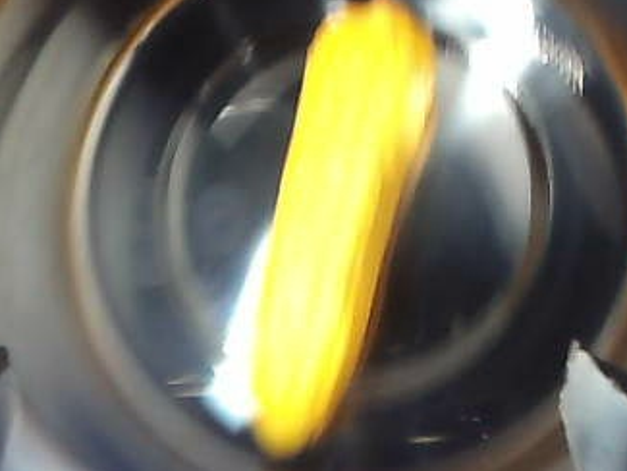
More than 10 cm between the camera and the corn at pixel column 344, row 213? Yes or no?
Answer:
Yes
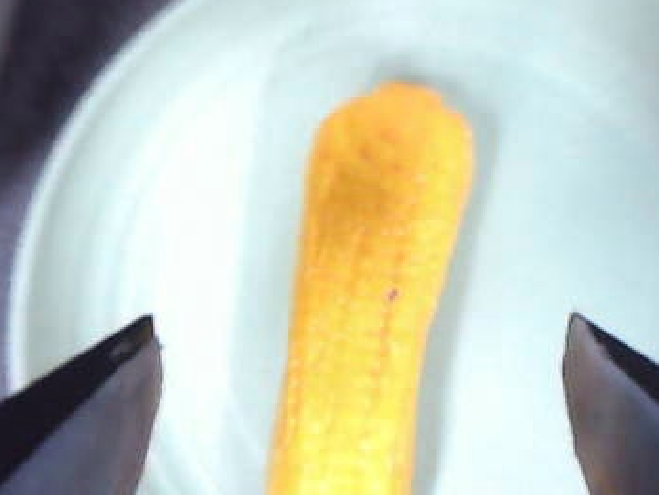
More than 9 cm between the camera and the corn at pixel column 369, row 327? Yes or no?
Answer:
Yes
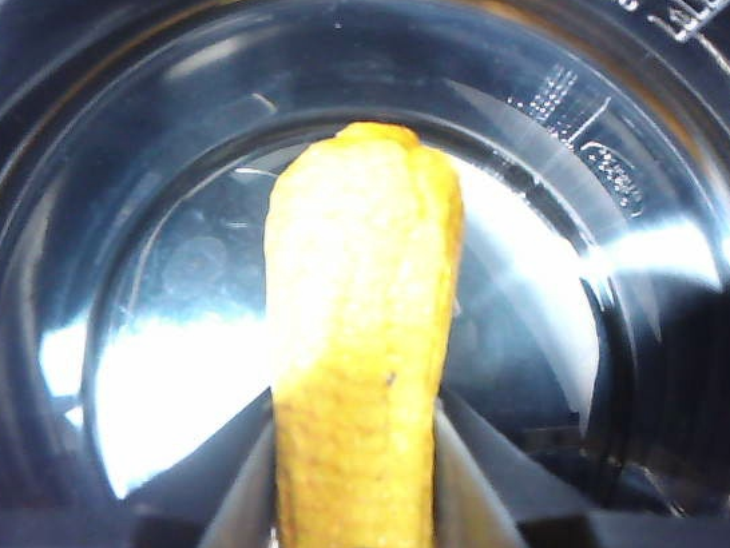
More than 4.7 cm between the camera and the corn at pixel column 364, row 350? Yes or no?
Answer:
Yes
